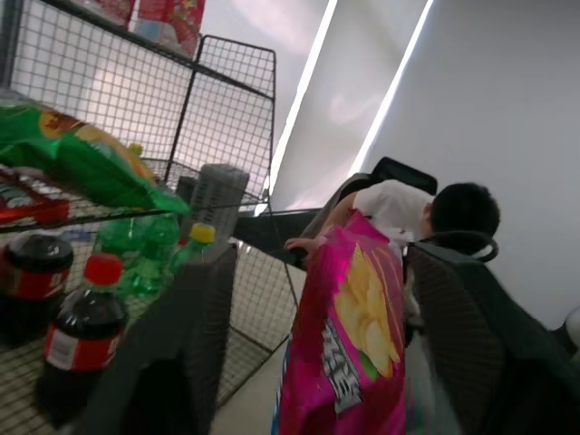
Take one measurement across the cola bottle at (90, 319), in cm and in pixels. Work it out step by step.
True span ≈ 15.3 cm
Opposite edges: (49, 418), (116, 257)
Apparent span = √((116 - 49)² + (418 - 257)²) = 174 px
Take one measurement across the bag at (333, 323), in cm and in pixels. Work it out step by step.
True span ≈ 3.8 cm
Opposite edges: (295, 323), (402, 323)
Apparent span = 402 - 295 = 107 px
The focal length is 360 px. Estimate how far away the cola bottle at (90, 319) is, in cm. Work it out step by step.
Depth = focal length · true span / apparent span = 360 · 15.3 / 174 = 31.7 cm
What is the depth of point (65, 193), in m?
0.24
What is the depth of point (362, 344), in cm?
10.7
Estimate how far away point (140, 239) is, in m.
0.47
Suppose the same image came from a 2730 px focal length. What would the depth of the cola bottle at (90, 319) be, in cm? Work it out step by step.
Depth = focal length · true span / apparent span = 2730 · 15.3 / 174 = 240.1 cm
